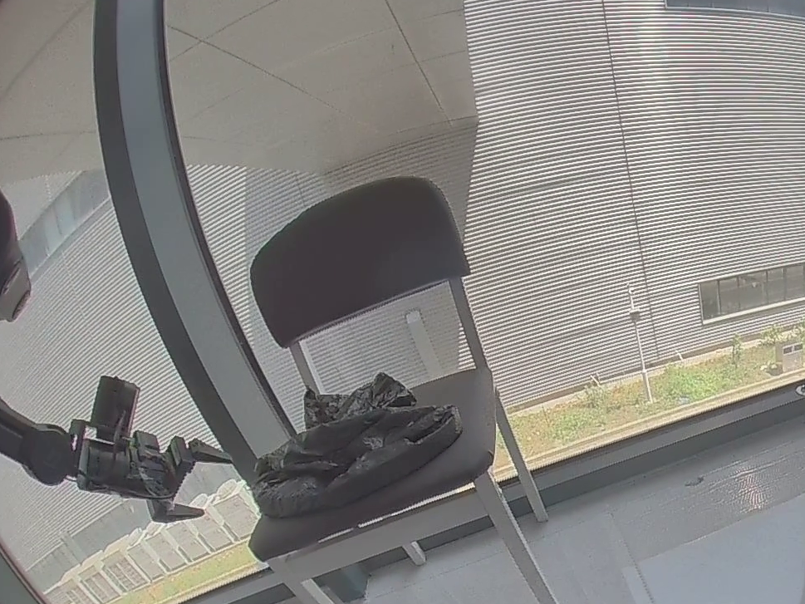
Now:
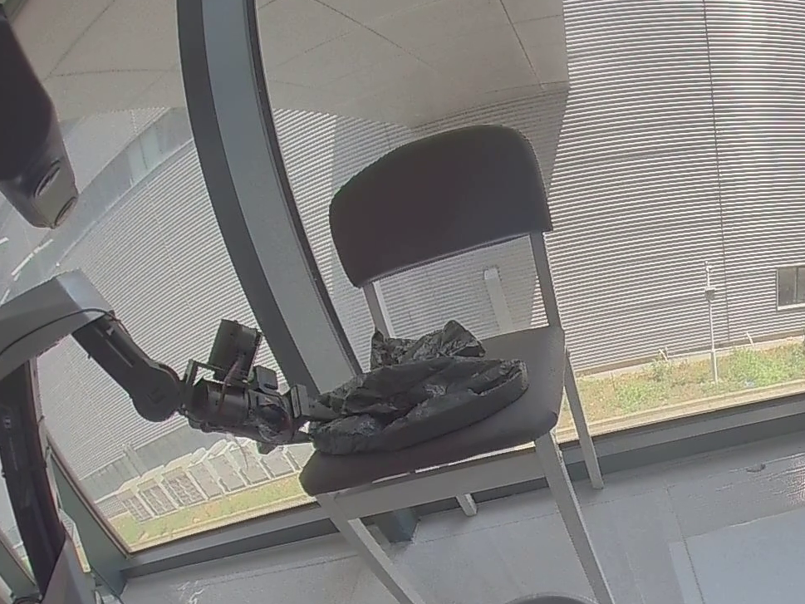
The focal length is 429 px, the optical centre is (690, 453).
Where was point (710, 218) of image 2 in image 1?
[626, 243]
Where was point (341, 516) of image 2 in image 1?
[294, 578]
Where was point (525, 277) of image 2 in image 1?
[448, 320]
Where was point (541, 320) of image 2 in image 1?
[468, 362]
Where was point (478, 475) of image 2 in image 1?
[423, 522]
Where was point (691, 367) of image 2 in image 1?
[625, 390]
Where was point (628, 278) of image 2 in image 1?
[551, 309]
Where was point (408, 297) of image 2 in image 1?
[334, 351]
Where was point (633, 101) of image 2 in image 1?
[542, 135]
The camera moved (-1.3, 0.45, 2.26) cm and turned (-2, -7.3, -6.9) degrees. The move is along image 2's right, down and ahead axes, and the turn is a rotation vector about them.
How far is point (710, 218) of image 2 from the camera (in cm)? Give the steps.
In image 1: (626, 243)
Lens distortion: too large to triangulate
Estimated depth ≈ 87.3 cm
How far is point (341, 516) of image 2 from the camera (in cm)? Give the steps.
In image 1: (294, 578)
Lens distortion: too large to triangulate
Estimated depth ≈ 49.4 cm
